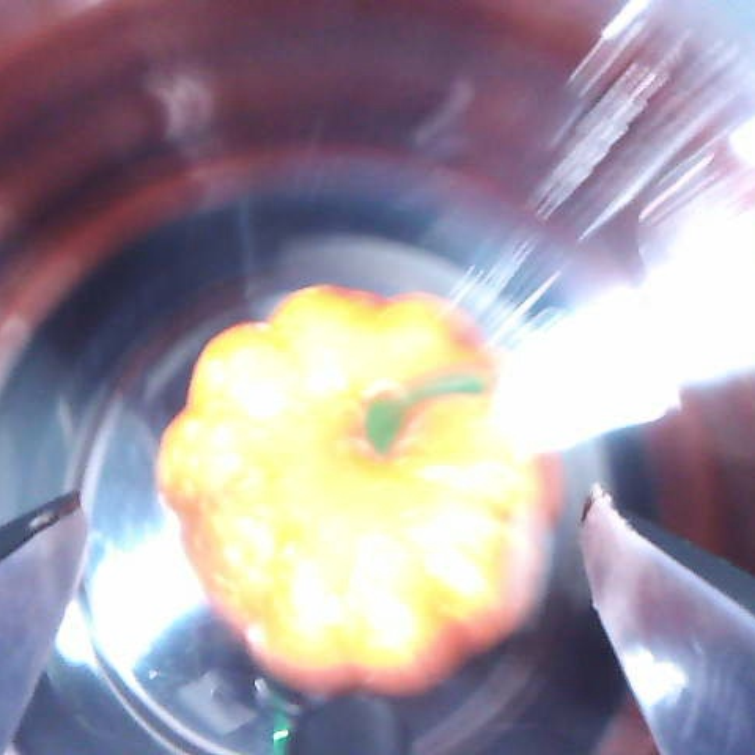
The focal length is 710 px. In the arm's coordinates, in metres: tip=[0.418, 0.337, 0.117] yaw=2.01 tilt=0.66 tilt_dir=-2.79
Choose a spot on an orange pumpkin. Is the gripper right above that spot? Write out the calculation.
Orange pumpkin: at (294, 427)
Spot straight below the gripper: (335, 512)
Error right in the image ≈ -0.008 m
Error up in the image ≈ 0.015 m
Image right, in the arm's axes = (cos(yaw), sin(yaw)) = (cos(2.01), sin(2.01)) = (-0.425, 0.905)
Image up, in the arm's axes = (-sin(yaw), cos(yaw)) = (-0.905, -0.425)
Move = error right * image right + error up * image up = -0.008 * (-0.425, 0.905) + 0.015 * (-0.905, -0.425) = (-0.010, -0.014) m
Target = tip + move = (0.418, 0.337) + (-0.010, -0.014) = (0.408, 0.323) m
Distance to move = sqrt((-0.010)^2 + (-0.014)^2) = 0.017 m
Lined up (within 0.02 m)? 0.017 < 0.02, so yes
